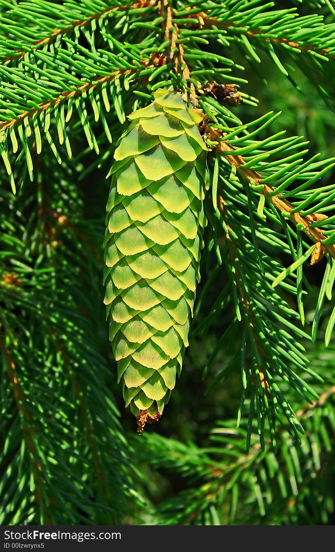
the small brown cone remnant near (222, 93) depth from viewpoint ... 30 centimeters
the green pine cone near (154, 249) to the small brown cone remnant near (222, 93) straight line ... 7 centimeters
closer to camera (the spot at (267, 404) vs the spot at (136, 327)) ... the spot at (136, 327)
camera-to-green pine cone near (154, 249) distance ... 26 centimeters
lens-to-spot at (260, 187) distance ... 27 centimeters
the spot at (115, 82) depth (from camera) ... 29 centimeters
